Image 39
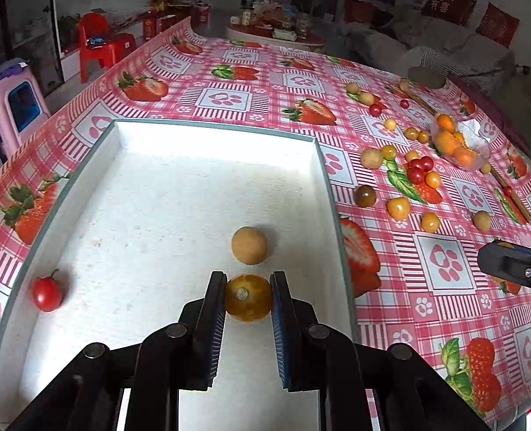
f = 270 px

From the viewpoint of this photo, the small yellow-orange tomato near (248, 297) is 11.3 cm away.
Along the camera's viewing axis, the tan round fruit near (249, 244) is 17.5 cm out.
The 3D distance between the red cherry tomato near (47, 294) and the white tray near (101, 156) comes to 14.0 cm.
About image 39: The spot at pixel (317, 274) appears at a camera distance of 19.5 cm.
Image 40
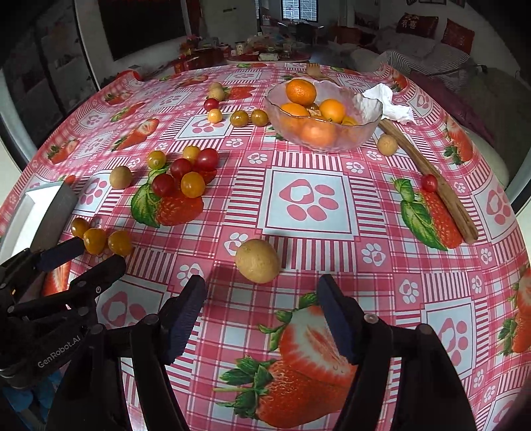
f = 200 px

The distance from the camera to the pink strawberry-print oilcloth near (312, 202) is 15.9 cm.
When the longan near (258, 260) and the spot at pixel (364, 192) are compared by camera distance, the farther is the spot at pixel (364, 192).
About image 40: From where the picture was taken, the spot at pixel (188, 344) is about 10.6 cm away.
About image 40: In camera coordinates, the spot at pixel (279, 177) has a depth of 17.6 cm.
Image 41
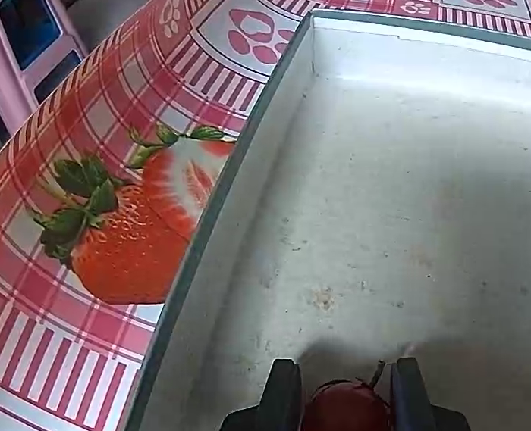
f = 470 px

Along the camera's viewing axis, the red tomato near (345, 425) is 10.6 cm out.
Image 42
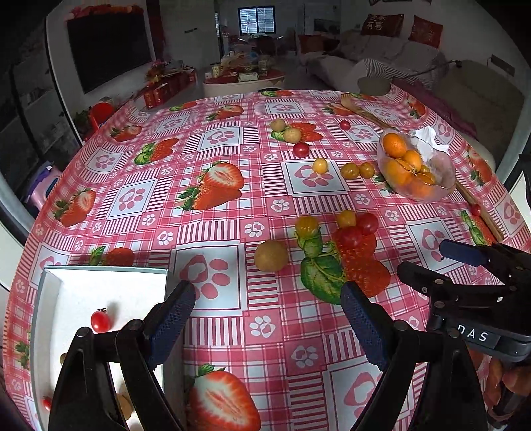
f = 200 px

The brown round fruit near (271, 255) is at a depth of 15.9 cm.
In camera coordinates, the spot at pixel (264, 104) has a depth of 40.9 cm.
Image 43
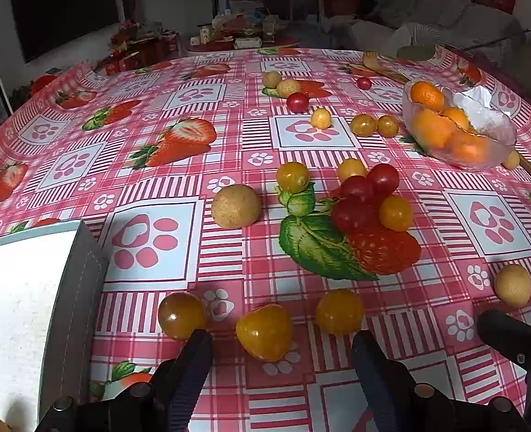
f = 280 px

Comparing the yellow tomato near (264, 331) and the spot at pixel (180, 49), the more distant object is the spot at pixel (180, 49).
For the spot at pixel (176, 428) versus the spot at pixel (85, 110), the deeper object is the spot at pixel (85, 110).
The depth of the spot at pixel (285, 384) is 10.3 cm.
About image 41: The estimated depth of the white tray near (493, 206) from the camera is 15.8 cm.
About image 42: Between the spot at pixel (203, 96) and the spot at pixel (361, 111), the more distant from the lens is the spot at pixel (203, 96).
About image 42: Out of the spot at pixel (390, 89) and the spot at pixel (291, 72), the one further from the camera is the spot at pixel (291, 72).
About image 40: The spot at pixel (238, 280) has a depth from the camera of 12.8 cm.
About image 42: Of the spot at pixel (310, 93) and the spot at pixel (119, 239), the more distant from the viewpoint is the spot at pixel (310, 93).
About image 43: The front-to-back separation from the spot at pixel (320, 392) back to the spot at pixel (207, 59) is 38.6 cm.
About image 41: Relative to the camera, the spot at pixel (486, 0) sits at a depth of 28.3 cm.
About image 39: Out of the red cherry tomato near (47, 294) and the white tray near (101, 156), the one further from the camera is the white tray.
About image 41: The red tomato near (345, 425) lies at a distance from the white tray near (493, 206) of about 10.0 cm.
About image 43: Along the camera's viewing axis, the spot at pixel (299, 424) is 9.0 cm out.
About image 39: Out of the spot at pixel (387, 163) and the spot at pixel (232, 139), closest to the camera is the spot at pixel (232, 139).
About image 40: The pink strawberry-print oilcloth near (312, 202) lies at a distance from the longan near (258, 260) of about 7.3 cm.
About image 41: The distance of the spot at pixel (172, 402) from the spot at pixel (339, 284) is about 6.4 cm.
